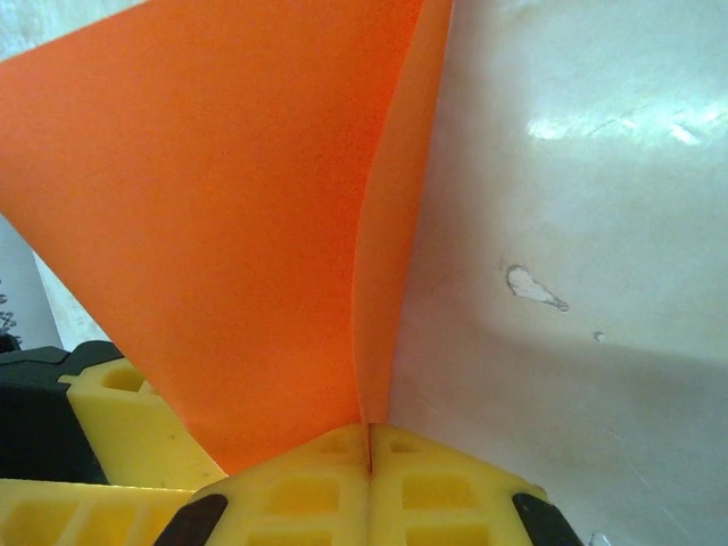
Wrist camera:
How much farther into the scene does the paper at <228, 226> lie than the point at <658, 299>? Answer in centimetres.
about 3.8 cm
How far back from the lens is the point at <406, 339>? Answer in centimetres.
about 10.9 cm
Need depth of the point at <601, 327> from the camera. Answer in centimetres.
about 7.4 cm
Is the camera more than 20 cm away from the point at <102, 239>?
no
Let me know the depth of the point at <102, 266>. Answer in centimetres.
about 11.7 cm
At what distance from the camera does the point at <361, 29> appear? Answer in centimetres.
about 8.2 cm
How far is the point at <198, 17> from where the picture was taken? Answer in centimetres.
about 9.3 cm
